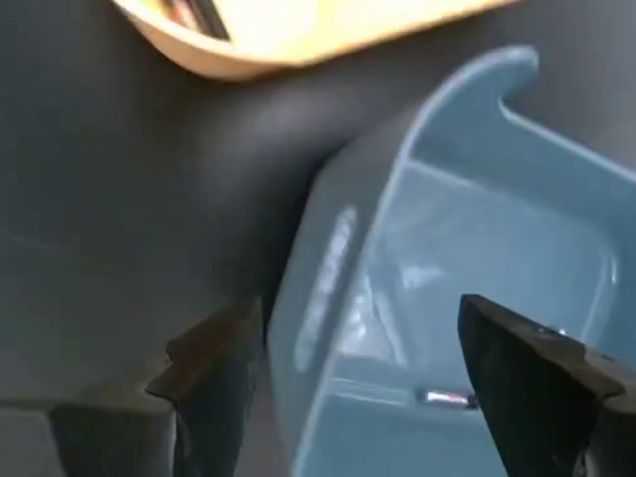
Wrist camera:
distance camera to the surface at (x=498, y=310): 9.3 cm
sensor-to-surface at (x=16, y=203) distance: 20.3 cm
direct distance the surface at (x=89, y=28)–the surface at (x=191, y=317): 15.1 cm
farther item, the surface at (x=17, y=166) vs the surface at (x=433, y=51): the surface at (x=433, y=51)
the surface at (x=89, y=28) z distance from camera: 20.4 cm
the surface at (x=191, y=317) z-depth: 23.2 cm
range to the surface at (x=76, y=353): 21.8 cm
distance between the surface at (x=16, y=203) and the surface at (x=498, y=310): 21.6 cm
